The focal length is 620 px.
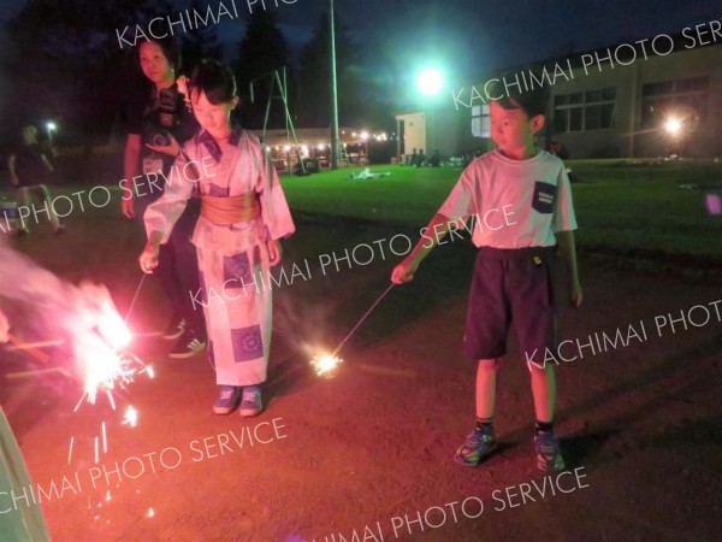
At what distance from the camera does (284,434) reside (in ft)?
11.6

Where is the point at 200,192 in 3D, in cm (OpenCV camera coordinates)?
(-98, -48, 377)

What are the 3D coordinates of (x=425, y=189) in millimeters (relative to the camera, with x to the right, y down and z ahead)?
(1677, -2116, 16141)

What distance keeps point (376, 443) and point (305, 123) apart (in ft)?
180

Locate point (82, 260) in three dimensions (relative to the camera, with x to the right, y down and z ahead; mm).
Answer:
(-3878, -142, 8625)

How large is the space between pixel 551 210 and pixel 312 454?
1742mm

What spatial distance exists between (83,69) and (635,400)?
44975 millimetres

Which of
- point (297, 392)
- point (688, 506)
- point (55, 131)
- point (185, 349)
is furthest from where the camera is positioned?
point (55, 131)

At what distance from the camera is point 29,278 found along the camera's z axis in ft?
25.5

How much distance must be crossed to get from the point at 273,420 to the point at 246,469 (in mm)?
552

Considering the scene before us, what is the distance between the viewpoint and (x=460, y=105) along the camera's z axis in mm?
31719

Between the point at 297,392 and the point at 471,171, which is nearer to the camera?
the point at 471,171

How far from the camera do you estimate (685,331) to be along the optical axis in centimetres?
473

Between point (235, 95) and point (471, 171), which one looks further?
point (235, 95)

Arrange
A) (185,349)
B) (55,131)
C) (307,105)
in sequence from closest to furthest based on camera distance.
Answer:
(185,349)
(55,131)
(307,105)

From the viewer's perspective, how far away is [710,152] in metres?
22.6

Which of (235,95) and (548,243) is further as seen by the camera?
(235,95)

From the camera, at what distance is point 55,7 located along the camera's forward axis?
40094 mm

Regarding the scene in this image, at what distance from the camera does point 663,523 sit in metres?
2.56

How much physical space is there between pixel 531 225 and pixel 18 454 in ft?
7.41

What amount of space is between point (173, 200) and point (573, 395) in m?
2.73

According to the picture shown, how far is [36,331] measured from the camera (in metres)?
5.38

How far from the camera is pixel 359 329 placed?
533 centimetres
